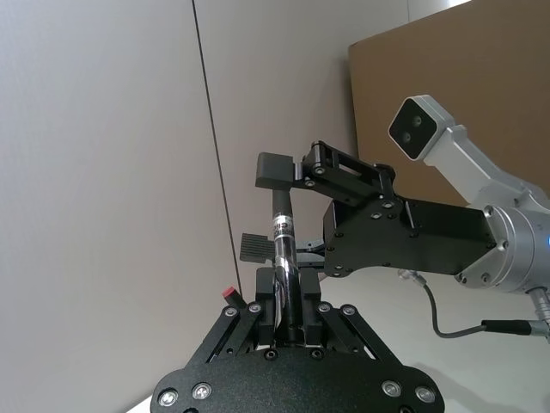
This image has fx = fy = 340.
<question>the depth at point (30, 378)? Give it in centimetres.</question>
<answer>Approx. 34.2 centimetres</answer>
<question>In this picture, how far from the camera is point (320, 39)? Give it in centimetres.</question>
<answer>Approx. 73.2 centimetres</answer>
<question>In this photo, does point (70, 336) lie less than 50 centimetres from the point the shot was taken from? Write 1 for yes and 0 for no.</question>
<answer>1</answer>
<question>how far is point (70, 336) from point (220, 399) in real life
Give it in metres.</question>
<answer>Approx. 0.355 metres</answer>
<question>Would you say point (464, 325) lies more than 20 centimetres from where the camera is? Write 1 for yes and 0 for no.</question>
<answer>1</answer>
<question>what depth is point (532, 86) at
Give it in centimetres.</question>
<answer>Approx. 55.3 centimetres</answer>
